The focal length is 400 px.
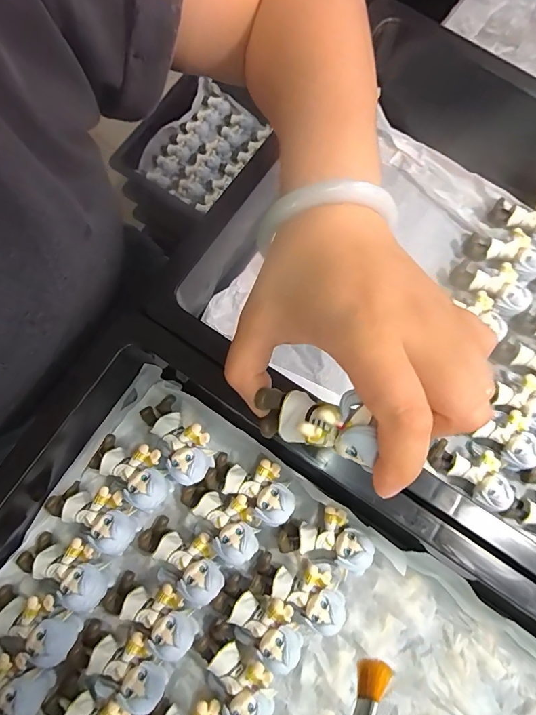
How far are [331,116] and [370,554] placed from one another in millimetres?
284

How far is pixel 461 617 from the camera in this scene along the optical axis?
0.272 metres

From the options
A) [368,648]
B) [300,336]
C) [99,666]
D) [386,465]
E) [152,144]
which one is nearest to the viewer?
[386,465]

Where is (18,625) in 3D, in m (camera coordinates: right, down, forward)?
(-0.157, 0.168, 0.235)

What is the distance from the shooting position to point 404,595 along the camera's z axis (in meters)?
0.276

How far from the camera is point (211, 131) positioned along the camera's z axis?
0.841 meters

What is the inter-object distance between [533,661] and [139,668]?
267 millimetres

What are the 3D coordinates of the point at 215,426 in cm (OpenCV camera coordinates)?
(-4.0, 5.2, 29.2)

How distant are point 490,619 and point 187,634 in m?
0.202

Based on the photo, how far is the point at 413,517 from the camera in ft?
0.755

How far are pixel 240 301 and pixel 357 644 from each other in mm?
268

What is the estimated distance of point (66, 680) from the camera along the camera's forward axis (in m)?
0.240

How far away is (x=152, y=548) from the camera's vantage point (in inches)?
10.42

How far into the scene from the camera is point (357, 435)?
15.0 cm

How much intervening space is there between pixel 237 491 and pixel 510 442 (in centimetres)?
20.9

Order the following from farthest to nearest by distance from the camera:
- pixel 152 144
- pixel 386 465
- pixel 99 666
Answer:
pixel 152 144 → pixel 99 666 → pixel 386 465

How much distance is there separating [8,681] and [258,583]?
162 mm

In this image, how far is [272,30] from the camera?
0.243 meters

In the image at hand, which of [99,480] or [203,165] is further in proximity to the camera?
[203,165]

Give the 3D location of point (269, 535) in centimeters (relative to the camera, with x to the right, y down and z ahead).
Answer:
(0.0, 12.9, 28.0)

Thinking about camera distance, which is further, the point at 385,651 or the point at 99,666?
the point at 385,651

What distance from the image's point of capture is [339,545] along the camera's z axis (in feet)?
0.855

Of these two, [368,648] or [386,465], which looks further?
[368,648]
